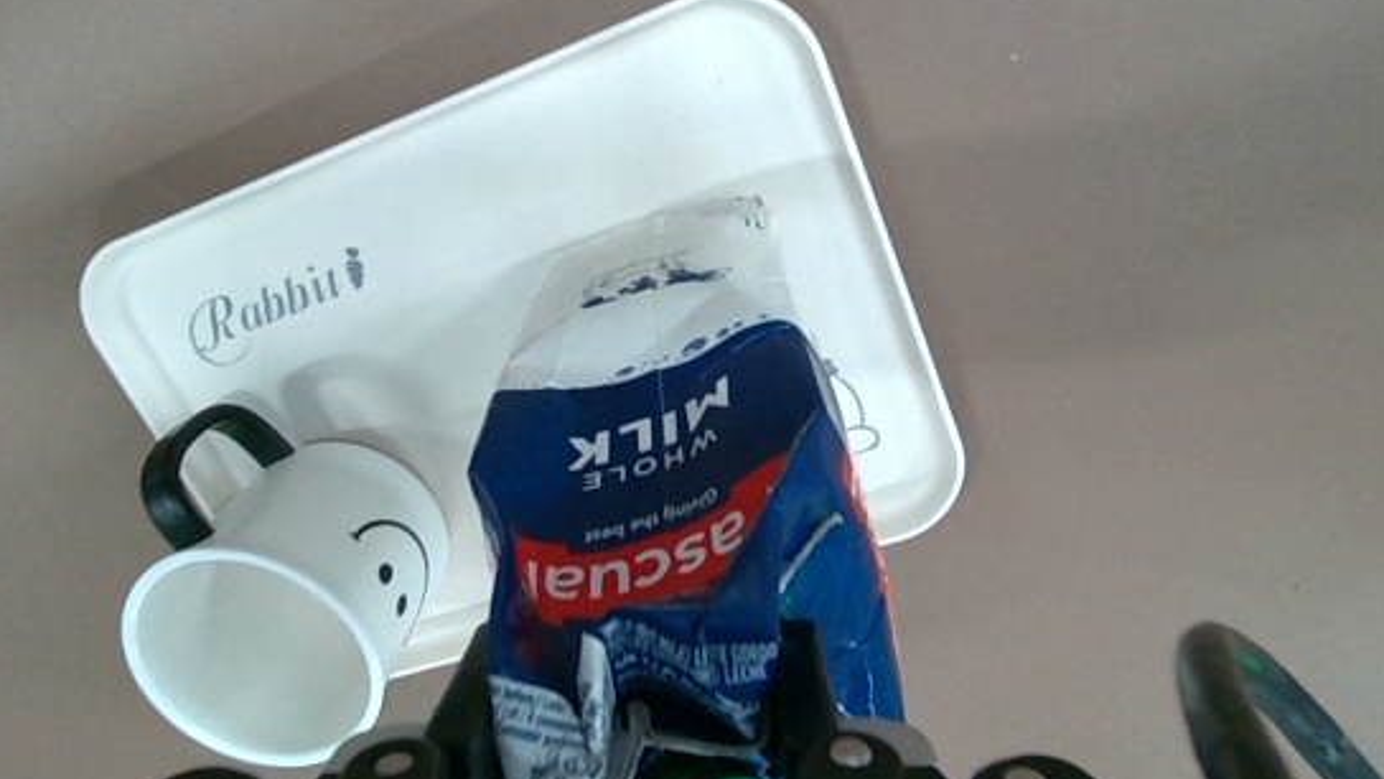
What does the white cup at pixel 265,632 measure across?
0.086 m.

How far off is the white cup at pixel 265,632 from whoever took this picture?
0.387 m.

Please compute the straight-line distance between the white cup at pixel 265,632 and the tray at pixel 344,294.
0.138 m.

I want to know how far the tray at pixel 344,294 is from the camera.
0.378 m.

